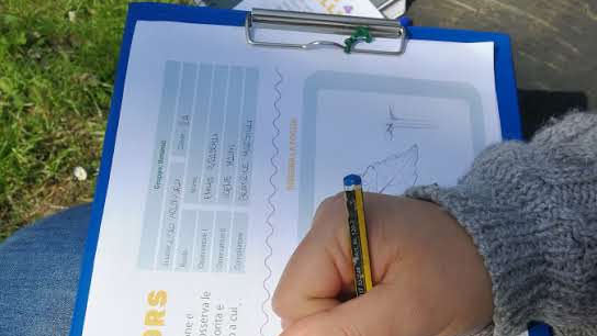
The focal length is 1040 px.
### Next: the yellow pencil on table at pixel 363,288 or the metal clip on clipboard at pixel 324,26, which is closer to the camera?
The yellow pencil on table, it seems.

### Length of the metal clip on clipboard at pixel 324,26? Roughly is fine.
I make the metal clip on clipboard at pixel 324,26 about 9 cm.

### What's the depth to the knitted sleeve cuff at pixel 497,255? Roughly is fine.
Roughly 51 cm from the viewpoint.

